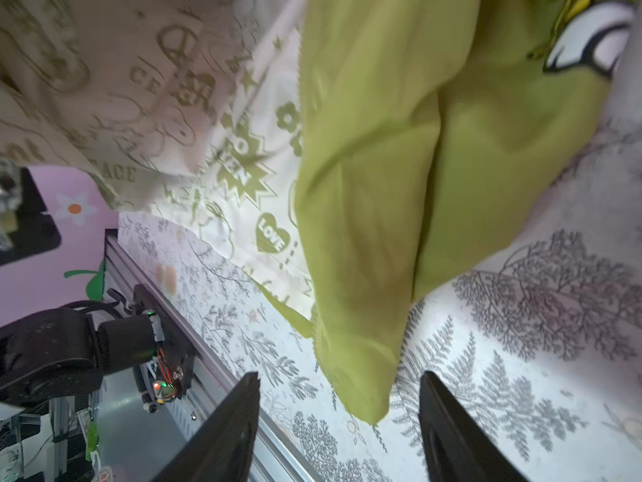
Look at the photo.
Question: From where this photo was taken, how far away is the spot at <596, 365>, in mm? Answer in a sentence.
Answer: The spot at <596, 365> sits 105 millimetres from the camera.

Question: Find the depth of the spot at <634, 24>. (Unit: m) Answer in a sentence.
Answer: From the lens, the spot at <634, 24> is about 0.094 metres away.

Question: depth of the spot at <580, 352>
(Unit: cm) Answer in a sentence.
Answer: In camera coordinates, the spot at <580, 352> has a depth of 10.8 centimetres.

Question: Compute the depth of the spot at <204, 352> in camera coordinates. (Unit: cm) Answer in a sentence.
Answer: From the viewpoint of this photo, the spot at <204, 352> is 33.0 centimetres away.

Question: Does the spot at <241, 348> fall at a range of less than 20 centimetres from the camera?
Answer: no

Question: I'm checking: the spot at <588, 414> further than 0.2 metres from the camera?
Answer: no

